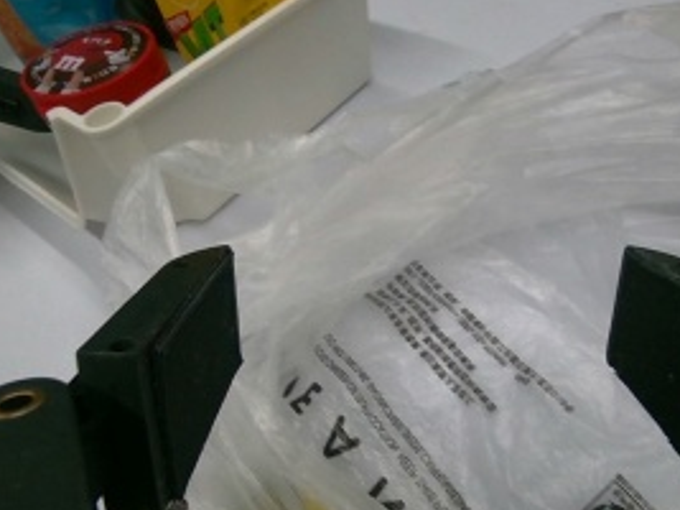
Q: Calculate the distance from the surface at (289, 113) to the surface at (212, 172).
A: 9.1 centimetres.
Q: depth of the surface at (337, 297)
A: 20.8 centimetres.
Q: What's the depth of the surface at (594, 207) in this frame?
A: 23.2 centimetres.
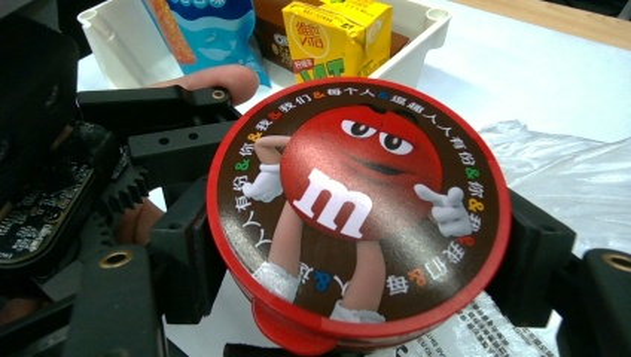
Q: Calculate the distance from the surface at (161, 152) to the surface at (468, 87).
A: 29.5 centimetres.
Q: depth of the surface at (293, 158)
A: 7.7 centimetres.
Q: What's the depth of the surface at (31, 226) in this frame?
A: 8.1 centimetres.
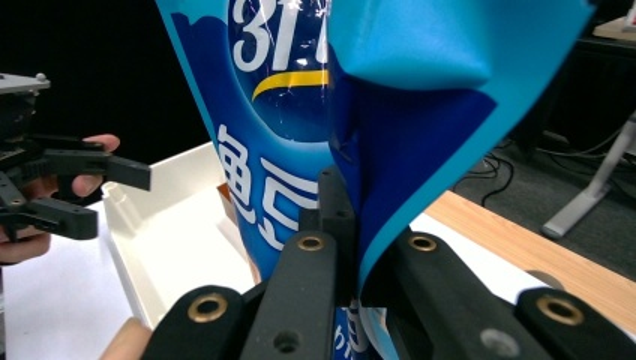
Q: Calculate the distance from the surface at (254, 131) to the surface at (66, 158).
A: 23.7 centimetres.
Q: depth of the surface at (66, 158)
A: 27.3 centimetres.
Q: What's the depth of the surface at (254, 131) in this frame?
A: 12.8 centimetres.
